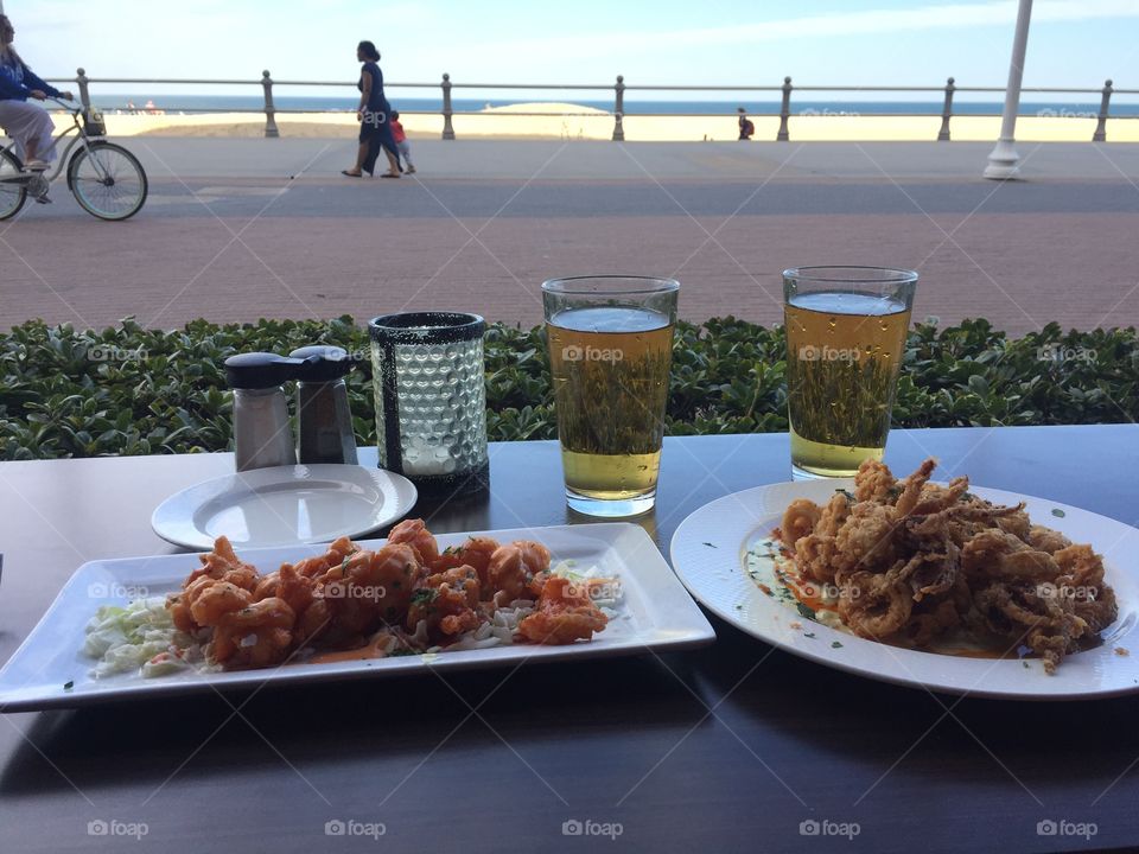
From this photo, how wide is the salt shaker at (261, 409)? I'd estimate 3.5 cm.
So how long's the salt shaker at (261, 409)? Estimated 7.5 cm.
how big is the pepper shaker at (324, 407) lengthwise Looks like 7.9 cm.
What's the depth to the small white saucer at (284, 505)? That's 91.7 cm.
